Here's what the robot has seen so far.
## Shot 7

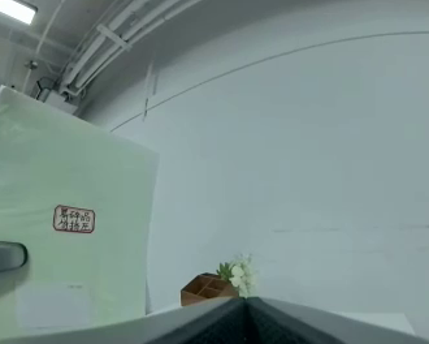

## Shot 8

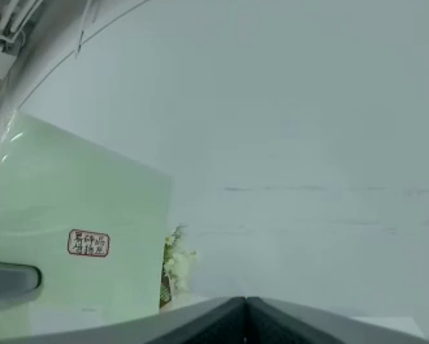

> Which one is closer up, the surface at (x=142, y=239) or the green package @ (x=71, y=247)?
The green package @ (x=71, y=247)
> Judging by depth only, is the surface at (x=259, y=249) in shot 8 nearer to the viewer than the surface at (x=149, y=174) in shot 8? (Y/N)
N
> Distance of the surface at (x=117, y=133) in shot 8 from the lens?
Around 972 mm
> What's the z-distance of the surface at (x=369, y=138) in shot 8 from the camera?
Around 494 mm
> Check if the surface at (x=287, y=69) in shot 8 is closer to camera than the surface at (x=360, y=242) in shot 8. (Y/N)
N
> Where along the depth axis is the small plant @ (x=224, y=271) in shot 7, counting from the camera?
Around 748 mm
